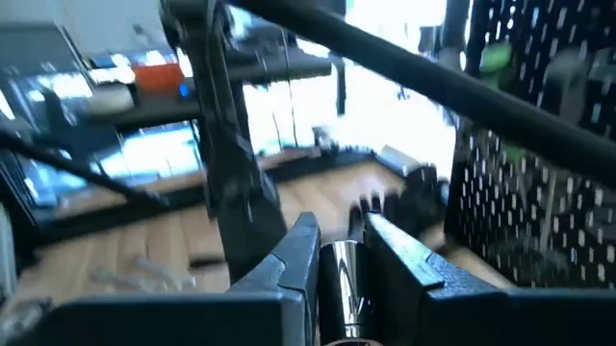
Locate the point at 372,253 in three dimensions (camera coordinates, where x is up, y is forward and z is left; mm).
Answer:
(-22, 88, -17)

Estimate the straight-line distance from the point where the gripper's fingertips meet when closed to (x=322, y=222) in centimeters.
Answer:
48.3

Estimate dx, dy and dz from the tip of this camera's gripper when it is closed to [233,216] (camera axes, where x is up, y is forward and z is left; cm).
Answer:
(-1.9, 16.0, 8.0)

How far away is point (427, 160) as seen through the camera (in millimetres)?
838

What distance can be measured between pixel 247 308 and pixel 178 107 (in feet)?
3.19

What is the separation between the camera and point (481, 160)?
0.39m

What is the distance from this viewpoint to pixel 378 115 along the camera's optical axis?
126.2 cm

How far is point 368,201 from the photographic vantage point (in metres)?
0.61

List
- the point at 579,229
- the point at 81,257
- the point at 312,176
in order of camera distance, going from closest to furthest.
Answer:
the point at 579,229 → the point at 81,257 → the point at 312,176

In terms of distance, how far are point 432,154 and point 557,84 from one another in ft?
2.13

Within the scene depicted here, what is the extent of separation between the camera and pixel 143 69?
108.2 centimetres

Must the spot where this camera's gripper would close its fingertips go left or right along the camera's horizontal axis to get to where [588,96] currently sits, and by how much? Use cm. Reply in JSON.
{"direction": "right", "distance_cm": 20.0}

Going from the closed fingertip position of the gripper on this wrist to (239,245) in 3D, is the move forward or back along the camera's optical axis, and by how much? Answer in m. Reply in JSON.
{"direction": "forward", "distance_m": 0.162}

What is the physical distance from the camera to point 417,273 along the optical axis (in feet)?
0.21

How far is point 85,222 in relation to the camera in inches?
23.70

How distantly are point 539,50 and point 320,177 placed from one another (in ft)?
1.63

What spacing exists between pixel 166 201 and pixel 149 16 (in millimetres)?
2168

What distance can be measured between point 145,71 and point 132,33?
1.50 metres

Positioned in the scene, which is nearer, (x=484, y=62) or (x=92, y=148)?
(x=484, y=62)

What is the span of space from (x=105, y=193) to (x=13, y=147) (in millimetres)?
236

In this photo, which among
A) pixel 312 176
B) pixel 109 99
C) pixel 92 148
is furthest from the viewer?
pixel 92 148

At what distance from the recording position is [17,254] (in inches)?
20.61

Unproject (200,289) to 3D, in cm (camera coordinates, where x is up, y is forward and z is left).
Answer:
(-17.1, 45.8, 16.7)

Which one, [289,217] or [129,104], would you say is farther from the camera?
[129,104]

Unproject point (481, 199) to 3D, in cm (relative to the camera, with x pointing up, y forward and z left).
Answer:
(-3.5, 42.1, -22.7)

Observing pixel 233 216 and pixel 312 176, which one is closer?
pixel 233 216

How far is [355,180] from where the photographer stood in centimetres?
72.0
